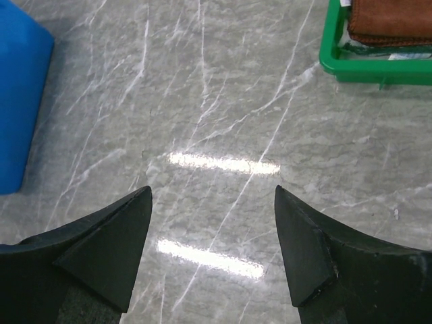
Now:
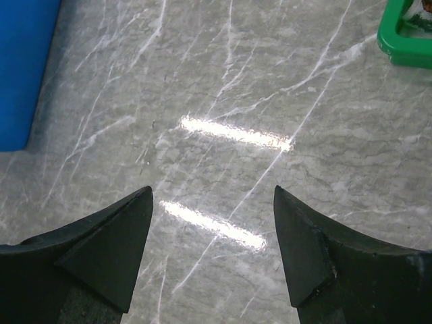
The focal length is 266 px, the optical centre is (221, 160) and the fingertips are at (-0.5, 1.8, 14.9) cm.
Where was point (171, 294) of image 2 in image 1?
[171, 312]
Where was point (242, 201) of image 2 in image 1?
[229, 212]
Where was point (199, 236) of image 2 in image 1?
[193, 251]
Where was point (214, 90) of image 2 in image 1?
[194, 118]
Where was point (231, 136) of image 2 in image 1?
[214, 156]
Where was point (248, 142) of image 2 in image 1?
[229, 159]
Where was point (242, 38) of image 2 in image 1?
[214, 72]
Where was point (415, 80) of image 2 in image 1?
[358, 93]
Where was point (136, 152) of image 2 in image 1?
[128, 180]
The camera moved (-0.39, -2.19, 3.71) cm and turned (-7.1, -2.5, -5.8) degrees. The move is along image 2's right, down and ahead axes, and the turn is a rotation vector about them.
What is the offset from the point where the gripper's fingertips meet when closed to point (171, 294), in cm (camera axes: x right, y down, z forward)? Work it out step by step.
Same point in image 1: (171, 312)
Lens distortion: small
Without the rotation = (171, 312) rotated by (7.1, 2.5, 5.8) degrees = (173, 265)
Shift in y = 265 - 294 = -29 px
Pixels from centre = 265 - 160 = 105 px
Depth = (focal length * move down - pixels from centre * move ahead) / shift = (266 * (-2.19) - 105 * 3.71) / (-29) = (-582.54 - 389.55) / (-29) = -972.09 / (-29) = 33.5 cm
Right of the camera: about -6.4 cm
Down from the camera: about 17.0 cm
From the fingertips = (right, down, depth) - fingertips = (-6.4, 17.0, 33.5) - (-0.5, 1.8, 14.9) = (-5.9, 15.2, 18.6) cm
Between the fingers? no
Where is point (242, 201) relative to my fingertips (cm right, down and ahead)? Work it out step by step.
Same point in image 1: (229, 212)
Lens distortion: small
Without the rotation = (229, 212) rotated by (7.1, 2.5, 5.8) degrees = (237, 180)
Shift in y = 180 - 201 = -21 px
Pixels from centre = 180 - 160 = 20 px
Depth = (focal length * move down - pixels from centre * move ahead) / shift = (266 * (-2.19) - 20 * 3.71) / (-21) = (-582.54 - 74.2) / (-21) = -656.74 / (-21) = 31.3 cm
Right of the camera = (x - centre x) * depth / focal length = (242 - 221) * 31.3 / 266 = 2.5 cm
Down from the camera = (y - centre y) * depth / focal length = (201 - 160) * 31.3 / 266 = 4.8 cm
From the fingertips = (right, down, depth) - fingertips = (2.5, 4.8, 31.3) - (-0.5, 1.8, 14.9) = (3.0, 3.0, 16.4) cm
Between the fingers? no
